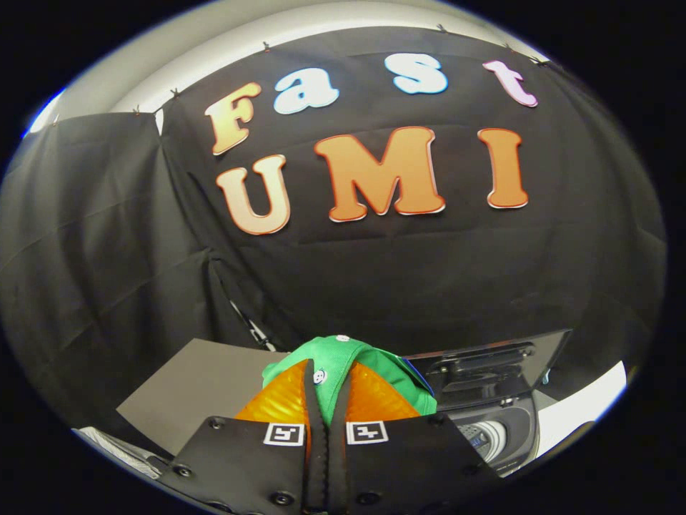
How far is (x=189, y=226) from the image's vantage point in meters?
0.817

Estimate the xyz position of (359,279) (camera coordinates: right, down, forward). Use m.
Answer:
(0.059, 0.091, 0.841)

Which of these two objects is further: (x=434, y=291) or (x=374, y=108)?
(x=434, y=291)

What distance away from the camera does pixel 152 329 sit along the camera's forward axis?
60.4cm

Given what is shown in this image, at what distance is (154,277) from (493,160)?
1.317 metres

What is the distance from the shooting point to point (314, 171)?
0.718m

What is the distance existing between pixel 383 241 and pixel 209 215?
0.724 m

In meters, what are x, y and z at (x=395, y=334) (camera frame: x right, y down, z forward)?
(0.224, 0.368, 0.902)

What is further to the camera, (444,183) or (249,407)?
(444,183)

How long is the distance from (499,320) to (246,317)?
3.786 ft

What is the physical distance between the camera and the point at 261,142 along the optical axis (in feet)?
2.300

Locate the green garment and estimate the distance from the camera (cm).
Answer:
(340, 365), 11.4 cm

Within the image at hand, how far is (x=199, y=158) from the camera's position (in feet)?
2.471

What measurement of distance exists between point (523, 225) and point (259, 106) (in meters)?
1.098

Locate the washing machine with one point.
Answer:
(493,429)

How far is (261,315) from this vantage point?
1.055 metres

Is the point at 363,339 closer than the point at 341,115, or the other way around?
the point at 341,115

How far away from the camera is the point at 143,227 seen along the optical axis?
0.622 metres

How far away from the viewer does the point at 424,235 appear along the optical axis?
73.5 centimetres
